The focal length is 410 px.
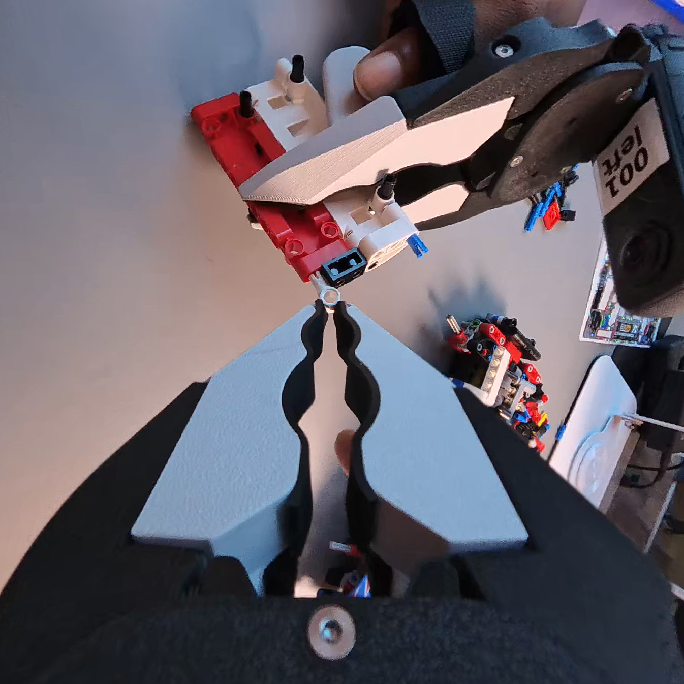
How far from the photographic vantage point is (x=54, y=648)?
0.050m

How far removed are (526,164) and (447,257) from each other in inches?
3.95

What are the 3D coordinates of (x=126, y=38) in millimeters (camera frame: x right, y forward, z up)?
(-82, 155, 115)

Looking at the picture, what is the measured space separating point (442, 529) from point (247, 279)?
0.528 feet

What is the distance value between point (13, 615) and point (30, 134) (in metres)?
0.157

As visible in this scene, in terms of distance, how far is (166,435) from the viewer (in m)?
0.081

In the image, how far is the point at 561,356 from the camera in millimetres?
397

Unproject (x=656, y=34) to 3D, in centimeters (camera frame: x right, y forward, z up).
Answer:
(12.7, 17.0, 12.4)

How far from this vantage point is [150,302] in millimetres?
176

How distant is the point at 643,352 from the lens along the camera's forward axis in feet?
1.695

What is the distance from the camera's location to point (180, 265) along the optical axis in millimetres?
181

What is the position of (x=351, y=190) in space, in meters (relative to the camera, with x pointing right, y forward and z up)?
(0.004, 0.166, 0.061)

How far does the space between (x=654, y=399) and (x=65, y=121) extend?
0.635 metres

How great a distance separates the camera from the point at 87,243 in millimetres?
159

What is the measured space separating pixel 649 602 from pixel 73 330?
187 millimetres

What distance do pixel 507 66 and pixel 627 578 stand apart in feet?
0.460

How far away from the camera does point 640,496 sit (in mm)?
2875

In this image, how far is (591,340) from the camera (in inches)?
16.75
